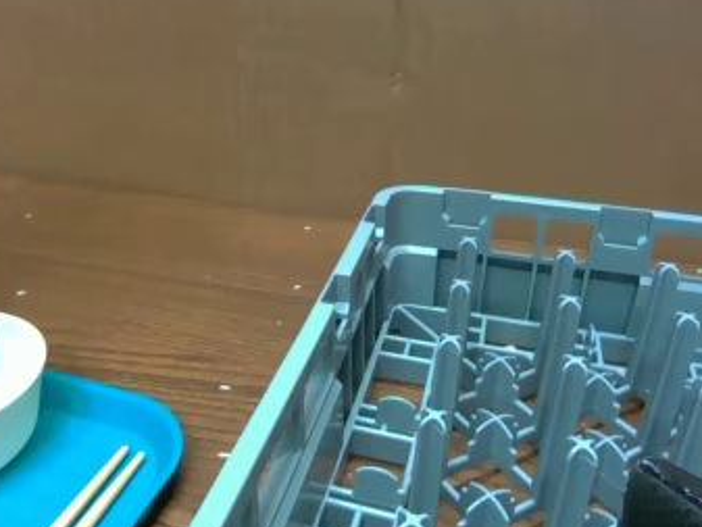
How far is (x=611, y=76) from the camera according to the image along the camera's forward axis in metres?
0.539

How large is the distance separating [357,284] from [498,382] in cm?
10.2

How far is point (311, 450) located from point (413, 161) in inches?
14.60

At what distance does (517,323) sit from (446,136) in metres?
0.214

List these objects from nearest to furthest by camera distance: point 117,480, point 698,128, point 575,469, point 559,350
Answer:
1. point 575,469
2. point 117,480
3. point 559,350
4. point 698,128

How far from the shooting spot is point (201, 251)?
1.906ft

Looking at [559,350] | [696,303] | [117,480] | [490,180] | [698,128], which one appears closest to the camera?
[117,480]

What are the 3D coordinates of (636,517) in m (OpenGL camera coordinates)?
(0.039, -0.035, -0.096)

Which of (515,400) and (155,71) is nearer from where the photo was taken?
(515,400)

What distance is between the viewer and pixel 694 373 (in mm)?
404

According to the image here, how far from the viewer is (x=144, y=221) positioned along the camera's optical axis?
0.630 meters

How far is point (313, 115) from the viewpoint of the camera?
612 millimetres

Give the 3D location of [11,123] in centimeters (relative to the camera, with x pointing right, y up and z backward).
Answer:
(-36.7, 15.1, -69.8)

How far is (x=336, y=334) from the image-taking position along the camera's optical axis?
0.318m

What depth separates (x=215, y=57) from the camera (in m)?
0.611

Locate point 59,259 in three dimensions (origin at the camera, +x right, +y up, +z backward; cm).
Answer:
(-24.9, 0.4, -55.8)

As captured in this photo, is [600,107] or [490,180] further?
[490,180]

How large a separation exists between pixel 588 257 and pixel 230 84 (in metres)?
0.363

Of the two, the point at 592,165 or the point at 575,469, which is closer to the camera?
the point at 575,469

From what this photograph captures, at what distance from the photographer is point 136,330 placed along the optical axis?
46.7 centimetres

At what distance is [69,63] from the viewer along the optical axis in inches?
25.58

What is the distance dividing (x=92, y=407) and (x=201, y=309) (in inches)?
5.14

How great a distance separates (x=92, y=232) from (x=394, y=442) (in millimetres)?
381
